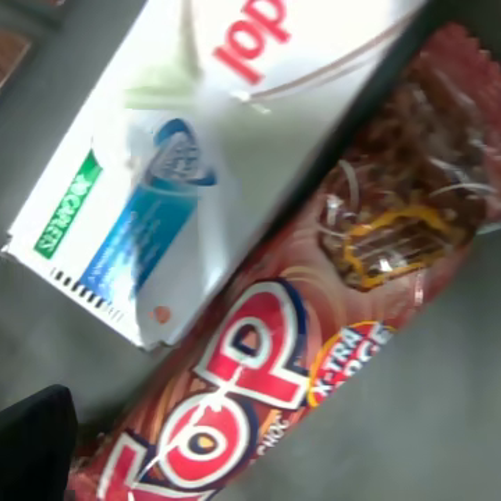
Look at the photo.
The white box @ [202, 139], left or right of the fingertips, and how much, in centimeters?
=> Just about 2.1 centimeters left.
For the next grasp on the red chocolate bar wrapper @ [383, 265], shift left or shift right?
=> Right, I think.
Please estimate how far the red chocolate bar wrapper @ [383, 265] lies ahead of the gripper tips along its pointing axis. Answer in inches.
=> About 1.1 inches, forward only.
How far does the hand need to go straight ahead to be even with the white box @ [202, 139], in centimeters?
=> 4.3 centimeters or so.
